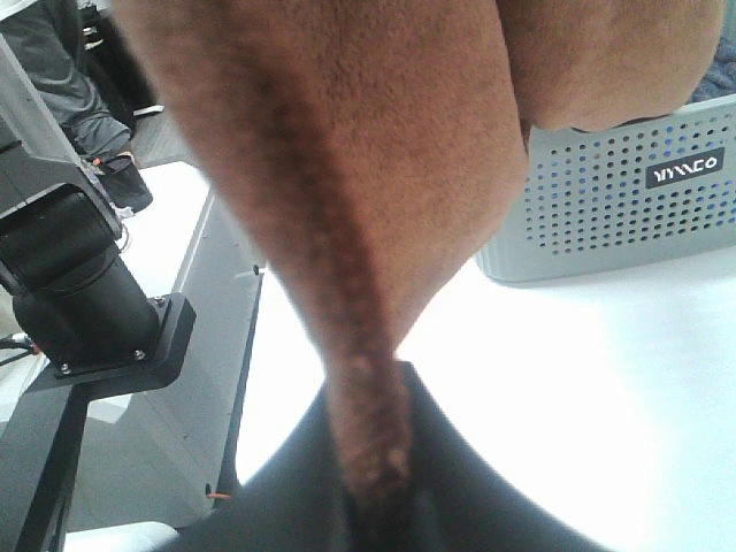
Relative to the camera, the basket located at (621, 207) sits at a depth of 0.46 metres.
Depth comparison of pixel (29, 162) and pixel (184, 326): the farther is pixel (184, 326).
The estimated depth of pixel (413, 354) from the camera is 0.50 metres.
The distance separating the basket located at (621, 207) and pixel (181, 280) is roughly 1.01 metres.
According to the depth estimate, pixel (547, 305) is 0.51 metres from the camera.
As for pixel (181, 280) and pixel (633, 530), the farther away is pixel (181, 280).
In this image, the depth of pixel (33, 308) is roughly 0.47 metres.
